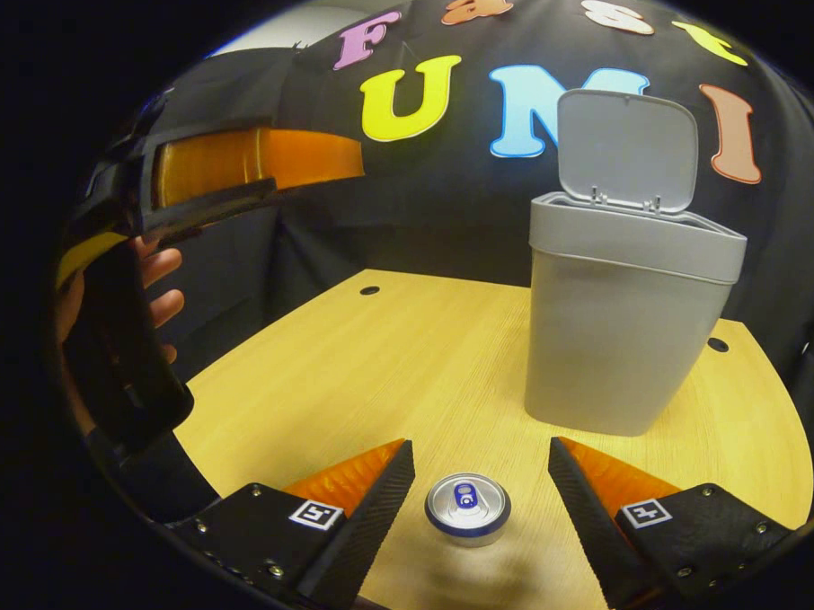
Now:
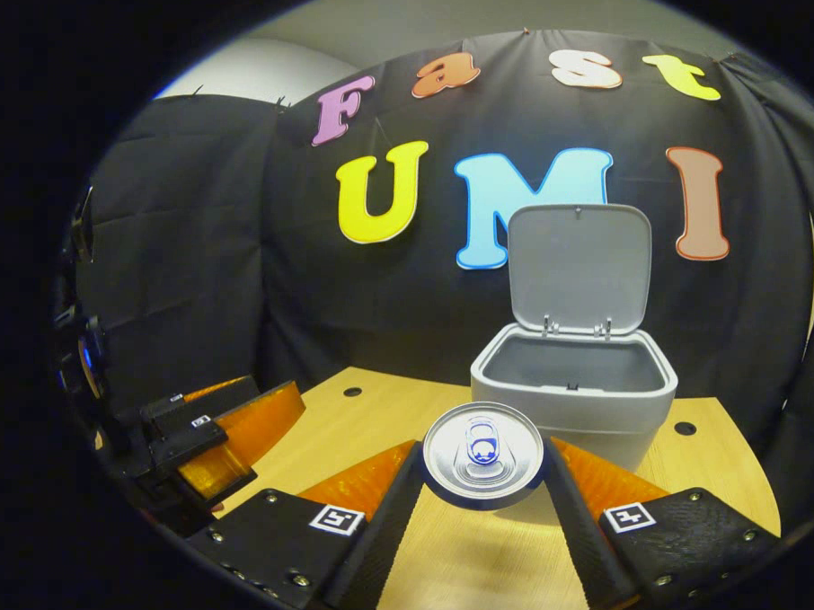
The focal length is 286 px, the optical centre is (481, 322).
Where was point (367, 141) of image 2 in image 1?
[393, 60]
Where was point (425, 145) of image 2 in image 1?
[457, 58]
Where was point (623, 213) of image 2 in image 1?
[671, 108]
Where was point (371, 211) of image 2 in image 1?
[398, 113]
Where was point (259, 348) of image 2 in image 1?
[269, 261]
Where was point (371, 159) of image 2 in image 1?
[399, 72]
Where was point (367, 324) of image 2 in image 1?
[387, 224]
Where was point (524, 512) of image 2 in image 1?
[564, 415]
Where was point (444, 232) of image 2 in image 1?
[476, 127]
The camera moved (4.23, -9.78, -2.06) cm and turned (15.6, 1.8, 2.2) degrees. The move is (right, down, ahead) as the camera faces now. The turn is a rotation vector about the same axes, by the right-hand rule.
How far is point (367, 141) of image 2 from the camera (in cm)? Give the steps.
Same point in image 1: (393, 60)
Lens distortion: too large to triangulate
Depth by eye ≈ 63.2 cm
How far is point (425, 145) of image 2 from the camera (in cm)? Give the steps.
Same point in image 1: (457, 58)
Lens distortion: too large to triangulate
Depth by eye ≈ 58.7 cm
